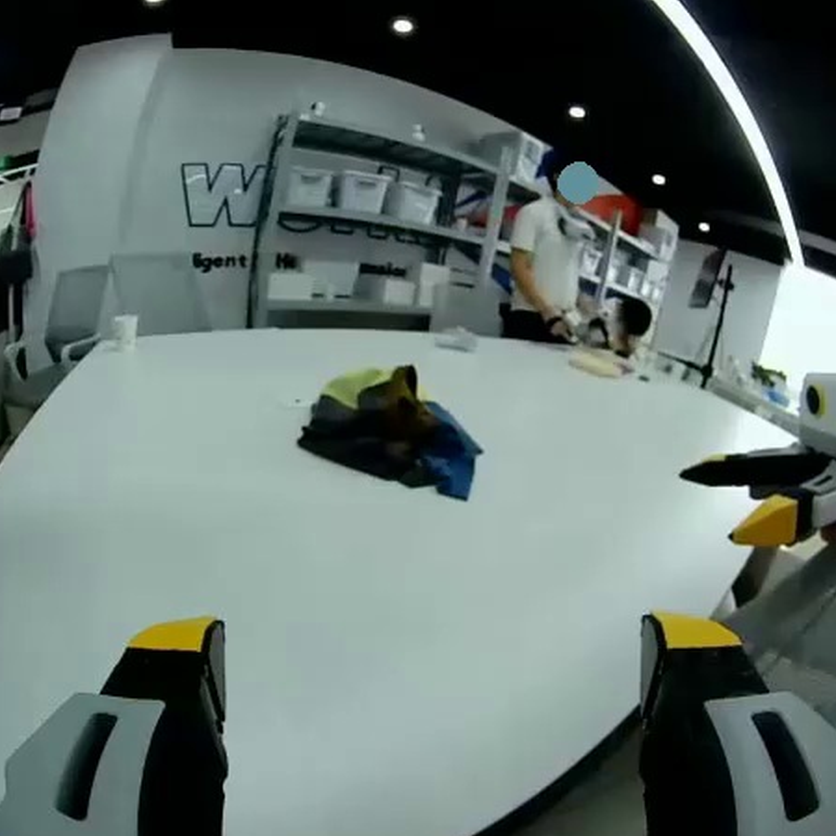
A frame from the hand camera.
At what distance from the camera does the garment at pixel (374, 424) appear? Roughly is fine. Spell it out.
Eighteen inches

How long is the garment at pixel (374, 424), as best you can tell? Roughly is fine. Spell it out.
Nine inches

